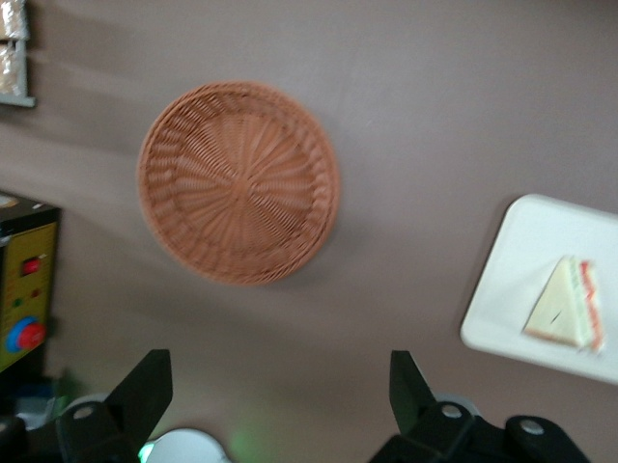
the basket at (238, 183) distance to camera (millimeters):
572
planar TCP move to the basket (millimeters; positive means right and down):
-96, -64
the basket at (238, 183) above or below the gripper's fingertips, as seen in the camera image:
above
